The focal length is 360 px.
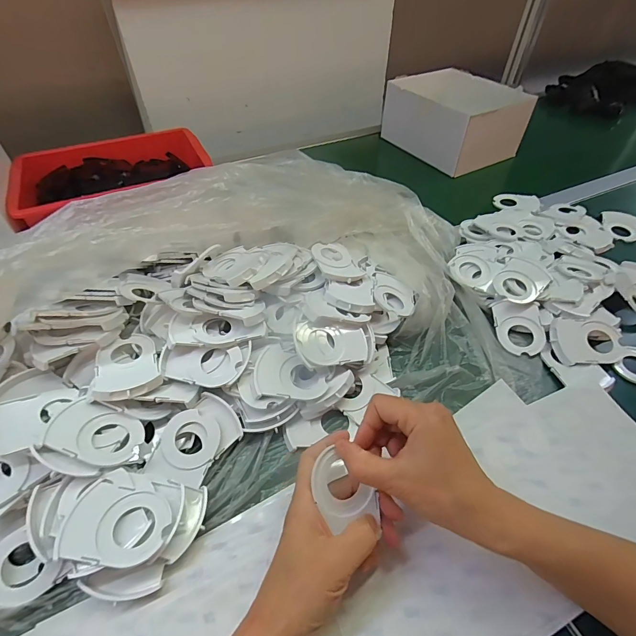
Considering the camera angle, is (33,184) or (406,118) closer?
(33,184)

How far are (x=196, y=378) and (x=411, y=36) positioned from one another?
1217 millimetres

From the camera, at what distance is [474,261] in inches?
19.66

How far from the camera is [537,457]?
0.348 metres

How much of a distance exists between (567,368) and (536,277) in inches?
4.85

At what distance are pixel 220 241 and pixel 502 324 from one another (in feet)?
1.260

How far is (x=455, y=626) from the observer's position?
0.263 m

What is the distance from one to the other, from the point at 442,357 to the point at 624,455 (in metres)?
0.190

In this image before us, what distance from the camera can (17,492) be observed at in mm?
298

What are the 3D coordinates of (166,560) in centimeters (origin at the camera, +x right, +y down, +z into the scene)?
(-12.0, 19.1, 28.5)

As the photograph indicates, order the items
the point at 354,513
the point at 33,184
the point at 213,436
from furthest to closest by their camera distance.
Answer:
1. the point at 33,184
2. the point at 213,436
3. the point at 354,513

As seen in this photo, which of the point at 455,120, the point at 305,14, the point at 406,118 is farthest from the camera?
the point at 305,14

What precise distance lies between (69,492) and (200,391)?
13.0 centimetres

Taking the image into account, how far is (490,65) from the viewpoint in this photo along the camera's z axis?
1.007 meters

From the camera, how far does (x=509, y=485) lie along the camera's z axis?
333 mm

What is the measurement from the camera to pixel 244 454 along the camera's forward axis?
1.166ft

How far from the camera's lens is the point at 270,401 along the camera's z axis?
1.172 feet

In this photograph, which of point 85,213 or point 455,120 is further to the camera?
point 455,120

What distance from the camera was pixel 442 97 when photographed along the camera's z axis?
80.1 cm

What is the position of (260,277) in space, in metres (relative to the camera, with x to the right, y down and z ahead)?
(-0.065, -0.046, 0.407)

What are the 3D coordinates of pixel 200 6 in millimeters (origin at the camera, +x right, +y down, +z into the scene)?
(-288, -765, 884)

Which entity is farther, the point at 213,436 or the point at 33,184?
the point at 33,184

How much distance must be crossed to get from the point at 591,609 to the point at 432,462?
0.487 ft
